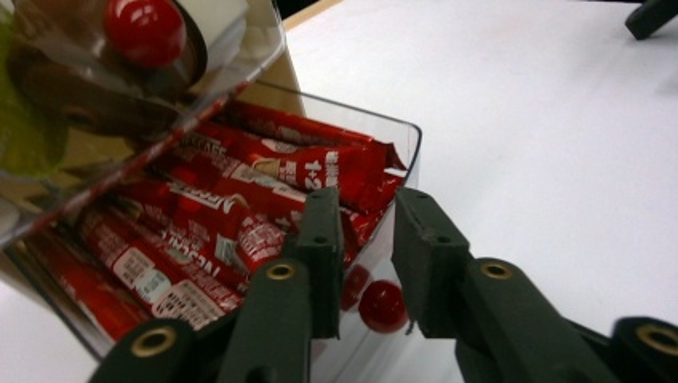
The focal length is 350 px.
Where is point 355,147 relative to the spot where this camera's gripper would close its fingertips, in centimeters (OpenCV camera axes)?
(-0.3, -2.4, 1.5)

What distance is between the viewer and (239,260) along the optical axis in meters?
0.107

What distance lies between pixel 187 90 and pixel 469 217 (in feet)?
0.512

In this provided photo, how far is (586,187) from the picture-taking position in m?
0.195

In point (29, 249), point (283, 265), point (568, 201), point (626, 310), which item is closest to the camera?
point (283, 265)

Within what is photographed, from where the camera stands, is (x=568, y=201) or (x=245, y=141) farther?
(x=568, y=201)

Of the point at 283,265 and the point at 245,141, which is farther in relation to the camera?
the point at 245,141

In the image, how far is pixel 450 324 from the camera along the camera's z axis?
0.078 meters

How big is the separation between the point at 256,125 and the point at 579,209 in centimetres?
17.5

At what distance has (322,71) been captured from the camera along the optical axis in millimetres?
360

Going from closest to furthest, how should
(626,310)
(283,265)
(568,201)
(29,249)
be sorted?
1. (283,265)
2. (29,249)
3. (626,310)
4. (568,201)

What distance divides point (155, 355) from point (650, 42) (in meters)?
0.397

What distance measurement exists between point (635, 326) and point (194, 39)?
0.131 meters

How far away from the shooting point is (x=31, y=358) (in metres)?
0.185

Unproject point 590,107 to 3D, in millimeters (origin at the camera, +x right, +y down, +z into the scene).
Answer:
(177, -59, 242)

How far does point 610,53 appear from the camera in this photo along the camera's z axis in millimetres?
286

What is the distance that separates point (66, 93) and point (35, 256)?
68 millimetres

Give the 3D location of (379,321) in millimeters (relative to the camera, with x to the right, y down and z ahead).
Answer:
(12, 38, 101)

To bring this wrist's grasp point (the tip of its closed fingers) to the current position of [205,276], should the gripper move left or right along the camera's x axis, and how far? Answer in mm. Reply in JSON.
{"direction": "left", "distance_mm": 53}

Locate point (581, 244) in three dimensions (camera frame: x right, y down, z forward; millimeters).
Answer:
(121, 27, 171)

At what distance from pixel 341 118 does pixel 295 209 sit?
6.3cm

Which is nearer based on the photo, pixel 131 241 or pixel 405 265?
pixel 405 265

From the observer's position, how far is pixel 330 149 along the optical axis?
0.134 meters

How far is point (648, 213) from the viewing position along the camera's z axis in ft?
0.581

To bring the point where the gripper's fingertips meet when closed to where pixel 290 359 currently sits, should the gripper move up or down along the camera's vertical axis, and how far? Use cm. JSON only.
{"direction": "down", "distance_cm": 1.6}

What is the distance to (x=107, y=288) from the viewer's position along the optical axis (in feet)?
0.376

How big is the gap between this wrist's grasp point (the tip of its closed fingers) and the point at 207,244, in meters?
0.062
